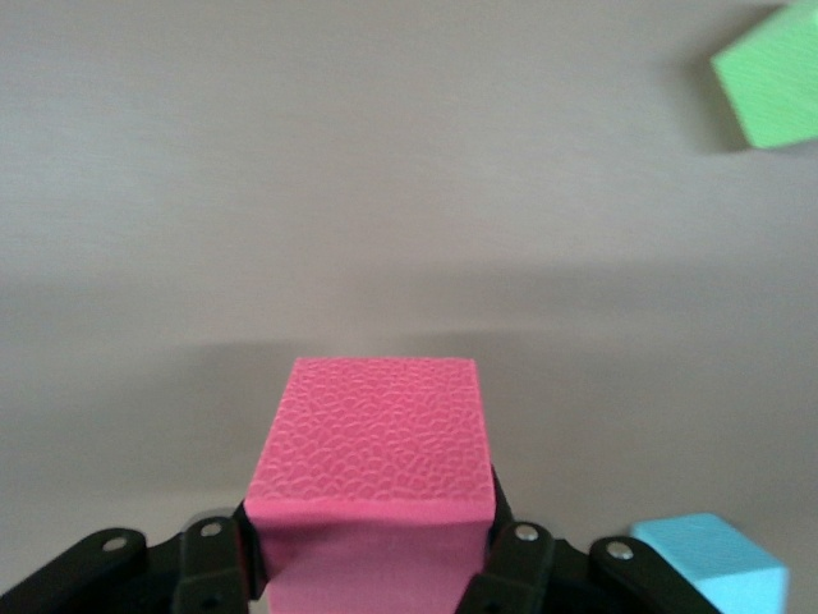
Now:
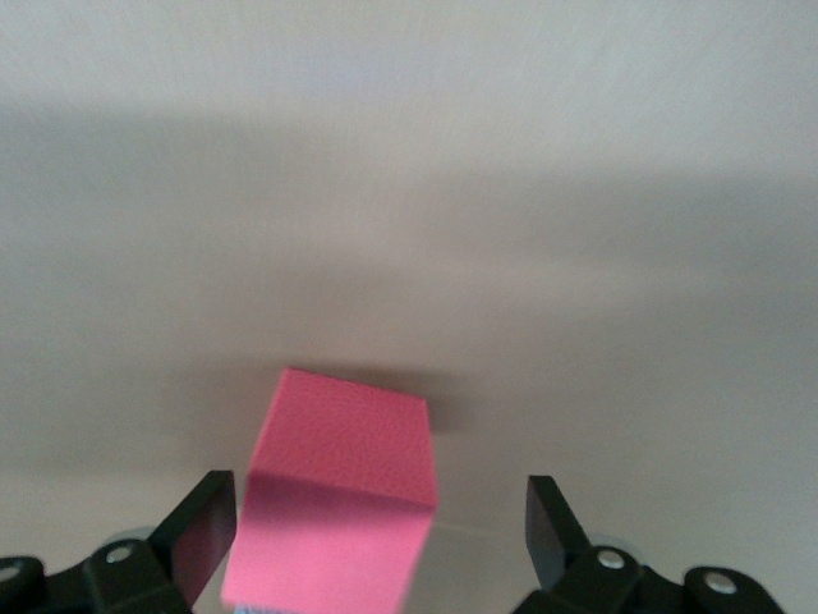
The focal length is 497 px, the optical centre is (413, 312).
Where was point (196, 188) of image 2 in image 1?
[623, 317]
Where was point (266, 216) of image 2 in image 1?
[657, 327]
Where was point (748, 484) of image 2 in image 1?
out of view
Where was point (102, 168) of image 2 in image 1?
[578, 313]
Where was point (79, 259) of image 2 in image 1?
[557, 366]
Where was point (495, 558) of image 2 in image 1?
[775, 534]
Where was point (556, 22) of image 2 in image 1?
[793, 212]
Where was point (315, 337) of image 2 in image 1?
[676, 394]
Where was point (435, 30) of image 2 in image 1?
[739, 223]
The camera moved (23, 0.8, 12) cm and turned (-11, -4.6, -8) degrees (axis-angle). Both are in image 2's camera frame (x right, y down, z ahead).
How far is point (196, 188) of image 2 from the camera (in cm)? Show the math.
Match in image 1: (623, 317)
Lens distortion: small
With the camera's turn undone = (623, 317) rotated by (11, 4.6, 8) degrees = (678, 253)
Parallax in x = 678 - 196 = 482 px
Pixels from centre = 678 - 413 = 265 px
Depth = (focal length · move right - pixels from centre · move ahead) / parallax = (497 · 23 - 265 · 12) / 482 = (11431 - 3180) / 482 = 8251 / 482 = 17.1 cm
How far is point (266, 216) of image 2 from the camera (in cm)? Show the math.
Match in image 1: (657, 327)
Lens distortion: small
With the camera's turn undone = (657, 327) rotated by (11, 4.6, 8) degrees = (712, 268)
Parallax in x = 712 - 266 = 446 px
Pixels from centre = 712 - 413 = 299 px
Depth = (focal length · move right - pixels from centre · move ahead) / parallax = (497 · 23 - 299 · 12) / 446 = (11431 - 3588) / 446 = 7843 / 446 = 17.6 cm
